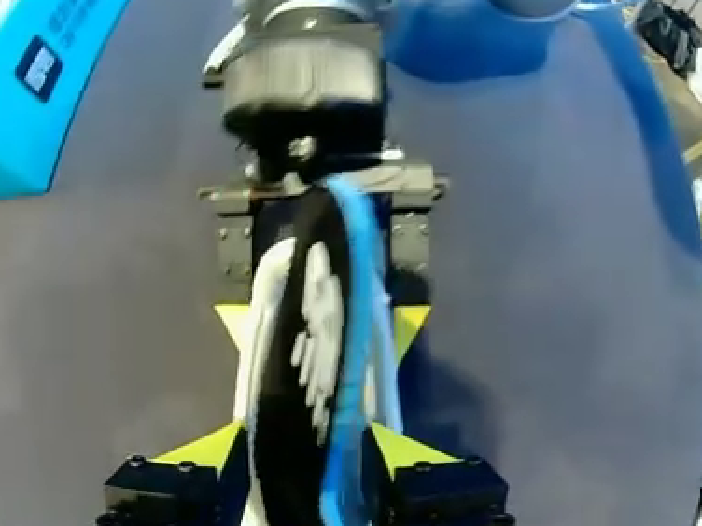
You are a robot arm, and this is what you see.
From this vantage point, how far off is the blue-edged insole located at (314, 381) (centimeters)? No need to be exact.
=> 14 centimeters or so.
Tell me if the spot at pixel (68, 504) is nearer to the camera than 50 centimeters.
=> yes
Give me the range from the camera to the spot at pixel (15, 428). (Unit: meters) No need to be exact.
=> 0.24 meters.
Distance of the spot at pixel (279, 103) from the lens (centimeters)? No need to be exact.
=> The camera is 13 centimeters from the spot at pixel (279, 103).
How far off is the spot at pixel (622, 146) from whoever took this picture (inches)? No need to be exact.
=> The depth is 12 inches.
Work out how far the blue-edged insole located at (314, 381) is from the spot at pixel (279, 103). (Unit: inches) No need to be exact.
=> About 4 inches, straight-line.
